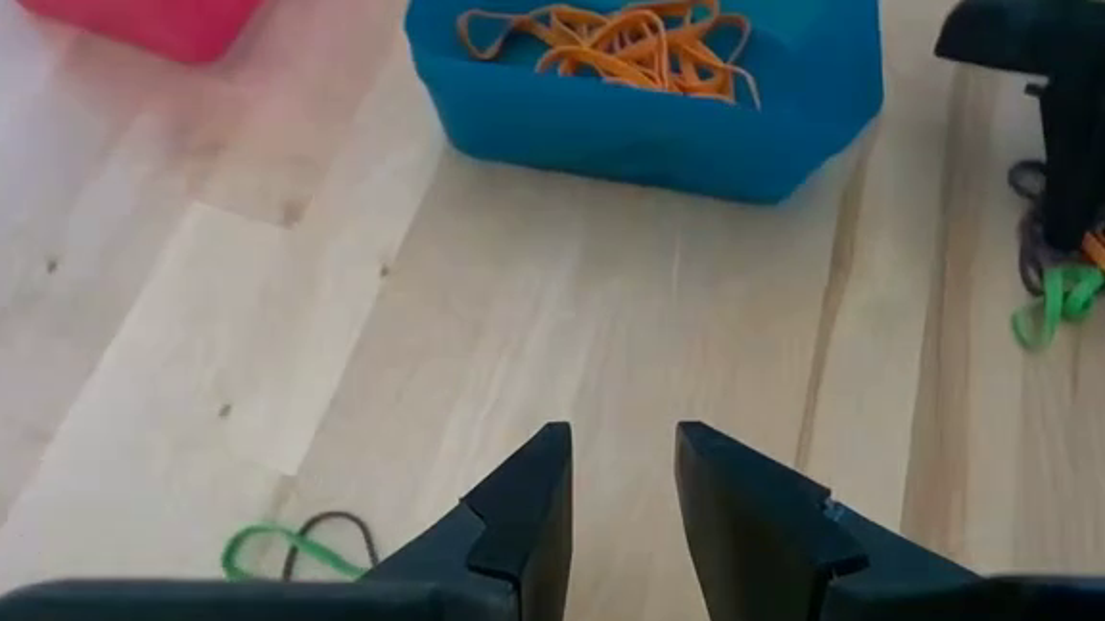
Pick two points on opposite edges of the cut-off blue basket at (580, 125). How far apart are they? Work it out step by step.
True size ≈ 17.4 cm
Edge pixels: (434, 101), (881, 101)
Size in pixels = 881 − 434 = 447 px
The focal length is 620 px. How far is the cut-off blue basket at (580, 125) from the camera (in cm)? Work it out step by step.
Distance = focal length × true size / size in pixels = 620 × 17.4 / 447 = 24.1 cm
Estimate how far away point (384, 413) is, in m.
0.249
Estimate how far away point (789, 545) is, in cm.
6.5
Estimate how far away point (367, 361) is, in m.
0.255
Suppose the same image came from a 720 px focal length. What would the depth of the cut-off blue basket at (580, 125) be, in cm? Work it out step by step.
Distance = focal length × true size / size in pixels = 720 × 17.4 / 447 = 28.0 cm
